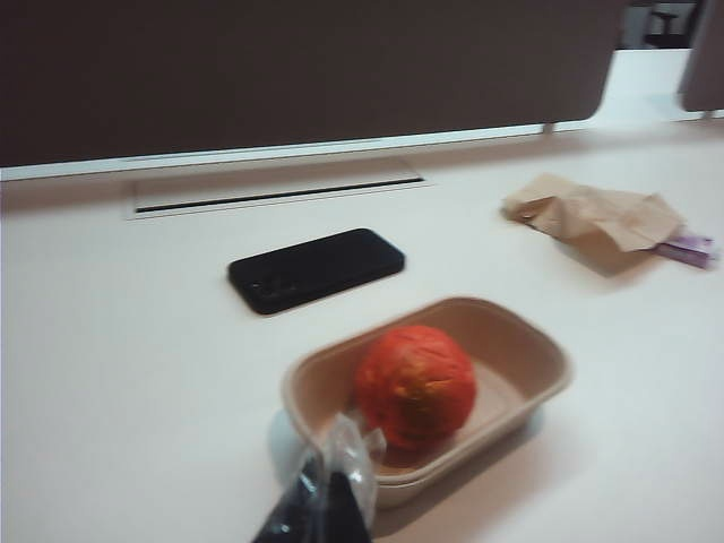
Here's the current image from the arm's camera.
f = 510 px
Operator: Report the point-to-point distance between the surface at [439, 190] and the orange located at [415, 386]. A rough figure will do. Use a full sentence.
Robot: The surface at [439, 190] and the orange located at [415, 386] sit about 0.44 m from each other.
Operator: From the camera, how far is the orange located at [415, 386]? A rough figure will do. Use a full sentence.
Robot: The orange located at [415, 386] is at a depth of 0.29 m.
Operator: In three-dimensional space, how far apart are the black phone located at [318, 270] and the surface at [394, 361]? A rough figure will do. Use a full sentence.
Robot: The distance separating the black phone located at [318, 270] and the surface at [394, 361] is roughly 0.20 m.
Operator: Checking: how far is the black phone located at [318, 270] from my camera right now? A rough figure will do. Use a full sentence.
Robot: Along the camera's viewing axis, the black phone located at [318, 270] is 0.49 m out.
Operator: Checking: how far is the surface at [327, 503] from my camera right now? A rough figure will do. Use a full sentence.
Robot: Relative to the camera, the surface at [327, 503] sits at a depth of 0.08 m.
